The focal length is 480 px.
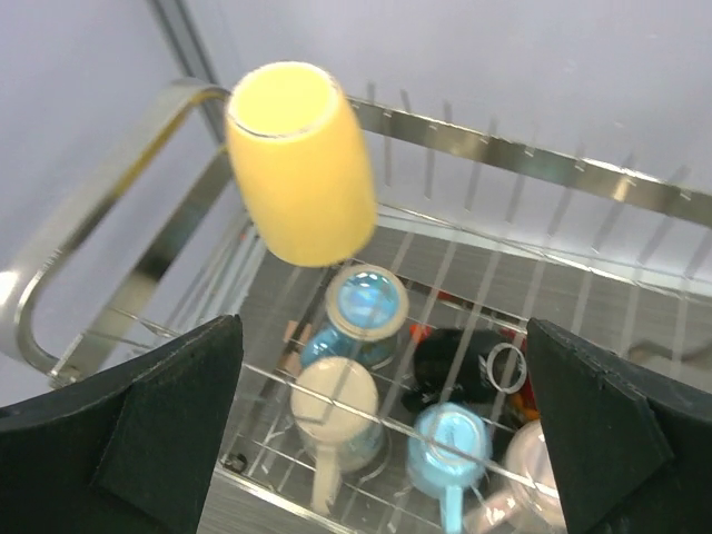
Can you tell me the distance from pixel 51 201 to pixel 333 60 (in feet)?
1.039

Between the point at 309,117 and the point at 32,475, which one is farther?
the point at 309,117

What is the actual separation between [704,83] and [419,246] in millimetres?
397

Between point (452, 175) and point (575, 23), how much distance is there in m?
0.247

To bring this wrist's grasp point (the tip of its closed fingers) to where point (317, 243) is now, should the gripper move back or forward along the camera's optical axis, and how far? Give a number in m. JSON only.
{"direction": "forward", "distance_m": 0.142}

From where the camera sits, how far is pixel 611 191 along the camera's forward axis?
29.8cm

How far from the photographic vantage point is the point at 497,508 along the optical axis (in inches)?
15.72

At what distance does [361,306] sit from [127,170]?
10.89 inches

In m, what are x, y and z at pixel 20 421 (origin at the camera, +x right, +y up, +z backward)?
(-0.049, -0.023, -0.074)

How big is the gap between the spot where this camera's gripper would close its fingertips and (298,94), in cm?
14.7

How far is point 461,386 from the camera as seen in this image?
1.566ft

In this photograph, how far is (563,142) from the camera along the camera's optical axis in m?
0.532

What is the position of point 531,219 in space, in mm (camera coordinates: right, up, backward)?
(246, 66, -658)

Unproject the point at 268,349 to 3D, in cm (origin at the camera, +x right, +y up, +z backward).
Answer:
(-11.5, -11.0, -65.0)

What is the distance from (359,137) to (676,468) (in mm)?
229

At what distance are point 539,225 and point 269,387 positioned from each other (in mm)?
425

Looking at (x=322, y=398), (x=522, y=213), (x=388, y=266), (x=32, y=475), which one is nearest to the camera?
(x=32, y=475)

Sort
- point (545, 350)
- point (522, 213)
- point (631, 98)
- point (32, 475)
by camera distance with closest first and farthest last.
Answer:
point (32, 475) < point (545, 350) < point (631, 98) < point (522, 213)

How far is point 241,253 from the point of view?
0.719m

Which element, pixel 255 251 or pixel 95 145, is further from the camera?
pixel 255 251

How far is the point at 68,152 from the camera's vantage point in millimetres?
459

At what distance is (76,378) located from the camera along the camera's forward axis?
0.867ft

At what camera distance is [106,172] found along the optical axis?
265mm

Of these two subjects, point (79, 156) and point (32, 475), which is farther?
point (79, 156)

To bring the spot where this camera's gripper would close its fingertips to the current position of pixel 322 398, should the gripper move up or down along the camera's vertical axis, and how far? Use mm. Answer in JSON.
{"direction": "down", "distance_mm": 93}

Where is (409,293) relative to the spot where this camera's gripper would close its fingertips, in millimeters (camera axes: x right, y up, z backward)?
(62, -15, -474)

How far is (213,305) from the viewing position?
0.692 metres
